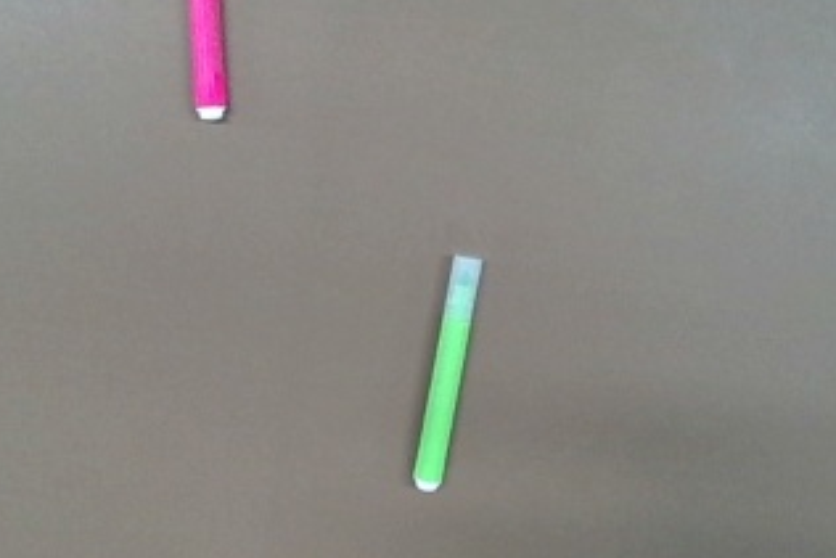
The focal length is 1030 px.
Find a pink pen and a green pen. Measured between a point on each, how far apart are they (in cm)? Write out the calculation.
Pink pen: at (210, 96), depth ≈ 53.9 cm
Green pen: at (464, 273), depth ≈ 55.9 cm
Offset in the image plane ≈ 16.5 cm
Depth offset = 55.9 − 53.9 = 2.0 cm
Distance = √(offset in the image plane² + depth offset²) = √(16.5² + 2.0²) = 16.6 cm
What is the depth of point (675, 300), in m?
0.56
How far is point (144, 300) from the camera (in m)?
0.57
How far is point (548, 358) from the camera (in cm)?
56.9
